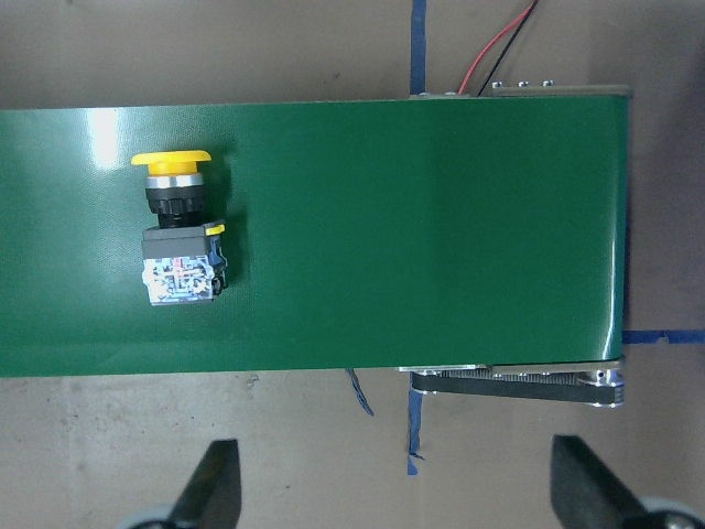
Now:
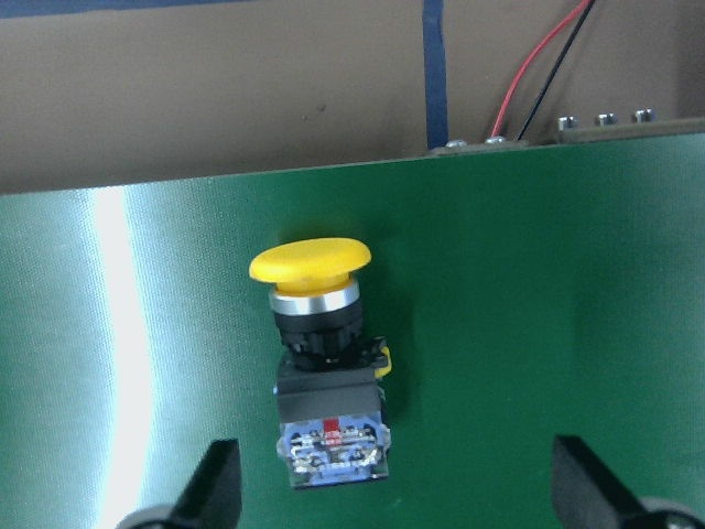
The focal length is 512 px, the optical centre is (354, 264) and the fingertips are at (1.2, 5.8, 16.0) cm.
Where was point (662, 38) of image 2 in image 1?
[580, 42]
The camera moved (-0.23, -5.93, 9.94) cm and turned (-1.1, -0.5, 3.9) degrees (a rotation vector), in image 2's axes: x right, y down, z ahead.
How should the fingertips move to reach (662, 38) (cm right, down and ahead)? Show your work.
Match in image 1: (580, 42)
Lens distortion: small
With the camera's turn undone = (580, 42) rotated by (1.1, 0.5, -3.9) degrees = (571, 14)
Disparity in x = 571 - 662 = -91 px
Pixels from centre = 571 - 354 = 217 px
Depth = (focal length * move right - pixels from centre * move ahead) / disparity = (512 * (-0.23) - 217 * 9.94) / (-91) = (-117.76 - 2156.98) / (-91) = -2274.74 / (-91) = 25.0 cm
Right of the camera ~ 15.1 cm
Down from the camera ~ -11.2 cm
From the fingertips = (right, down, depth) - fingertips = (15.1, -11.2, 25.0) - (1.2, 5.8, 16.0) = (13.9, -17.0, 9.0) cm
Is that point where the fingertips would close? no
